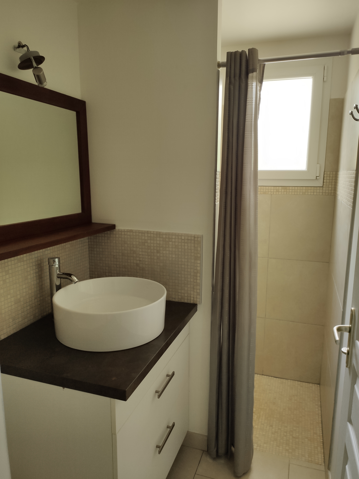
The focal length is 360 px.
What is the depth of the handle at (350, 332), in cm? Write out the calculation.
Edge pixels: (352, 307), (346, 367)
True span ~ 19.9 cm
Span in the image = sqrt((352 - 346)**2 + (367 - 307)**2) = 60 px
Distance from the camera = focal length * true span / span in the image = 360 * 19.9 / 60 = 119.4 cm
